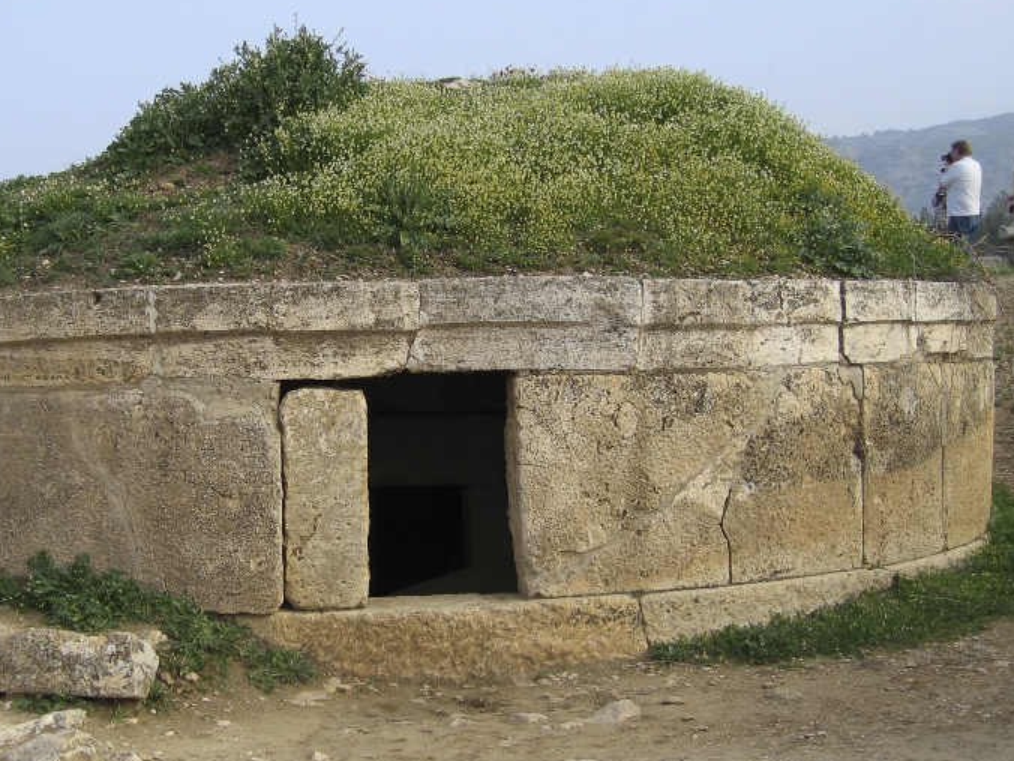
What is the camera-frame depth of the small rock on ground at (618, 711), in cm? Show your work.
Edge pixels: (589, 719), (639, 707)
Real size parallel to the image plane ≈ 22.2 cm
Apparent size = √((639 - 589)² + (719 - 707)²) = 51 px
Focal length ≈ 1220 px
Depth = focal length · real size / apparent size = 1220 · 22.2 / 51 = 531.1 cm
